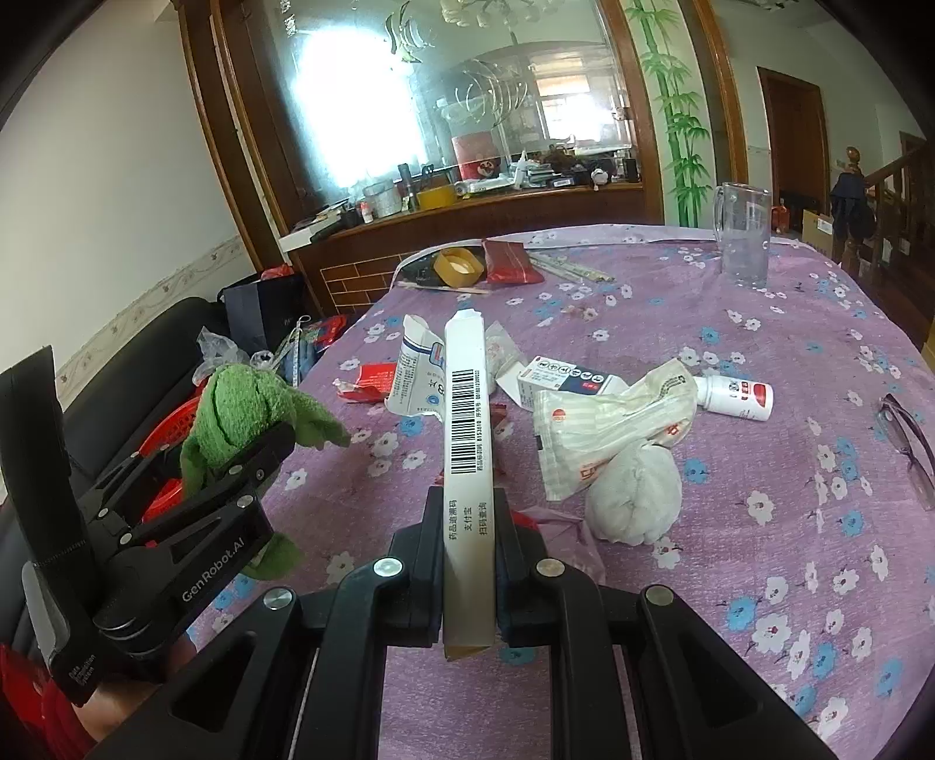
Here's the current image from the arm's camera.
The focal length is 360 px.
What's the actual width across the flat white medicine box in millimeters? 14 millimeters.
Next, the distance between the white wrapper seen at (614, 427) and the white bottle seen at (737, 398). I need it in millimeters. 119 millimeters.
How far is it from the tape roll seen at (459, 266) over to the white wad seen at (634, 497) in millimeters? 463 millimeters.
